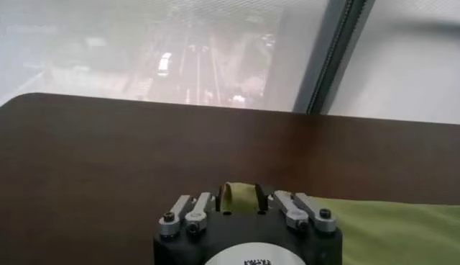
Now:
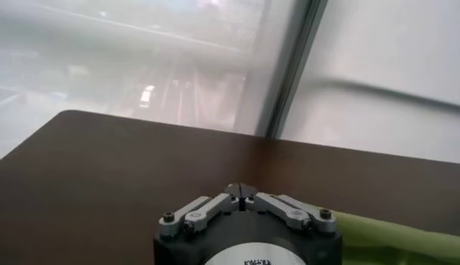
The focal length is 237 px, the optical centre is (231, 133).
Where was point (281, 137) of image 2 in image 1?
[329, 111]
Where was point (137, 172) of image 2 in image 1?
[120, 202]
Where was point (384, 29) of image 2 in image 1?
out of view
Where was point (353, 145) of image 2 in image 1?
[428, 114]
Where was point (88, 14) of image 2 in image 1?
out of view
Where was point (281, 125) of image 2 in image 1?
[332, 93]
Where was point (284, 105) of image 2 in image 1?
[337, 65]
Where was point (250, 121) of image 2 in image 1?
[289, 90]
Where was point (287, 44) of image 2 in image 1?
out of view
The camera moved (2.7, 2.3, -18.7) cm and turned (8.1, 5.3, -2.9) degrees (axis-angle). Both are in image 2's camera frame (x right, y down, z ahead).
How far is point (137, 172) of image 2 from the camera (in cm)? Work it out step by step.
Match in image 1: (120, 202)
Lens distortion: small
Without the rotation = (120, 202) rotated by (-8.1, -5.3, 2.9) degrees = (80, 238)
Shift in y = 238 − 172 = 66 px
Pixels from centre = 238 − 133 = 105 px
Depth = (focal length × move down − pixels from centre × move ahead) ÷ shift = (237 × 2.3 − 105 × (-18.7)) ÷ 66 = (545.1 − (-1963.5)) ÷ 66 = 2508.6 ÷ 66 = 38.0 cm
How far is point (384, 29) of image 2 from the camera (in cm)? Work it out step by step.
Match in image 1: out of view, so can't triangulate
Estimated depth ≈ 69.8 cm
